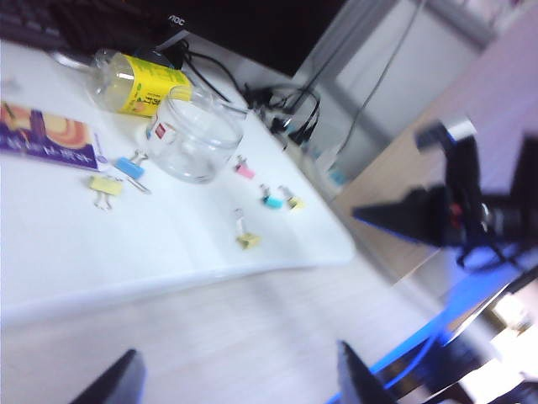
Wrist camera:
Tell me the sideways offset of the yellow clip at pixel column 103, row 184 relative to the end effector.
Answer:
Roughly 154 millimeters left.
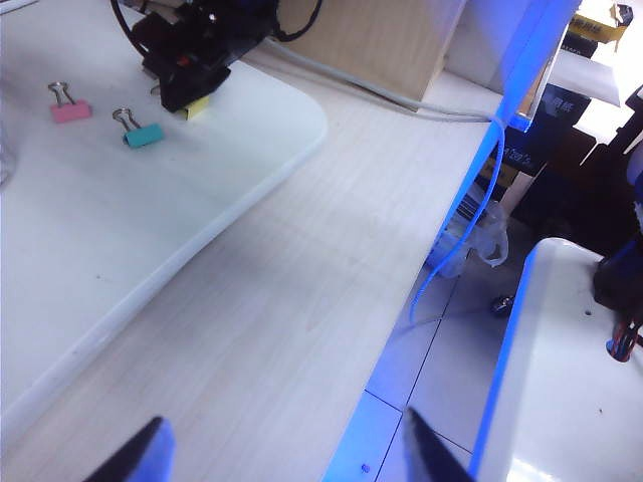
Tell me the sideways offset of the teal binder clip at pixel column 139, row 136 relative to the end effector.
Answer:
Roughly 136 millimeters left.
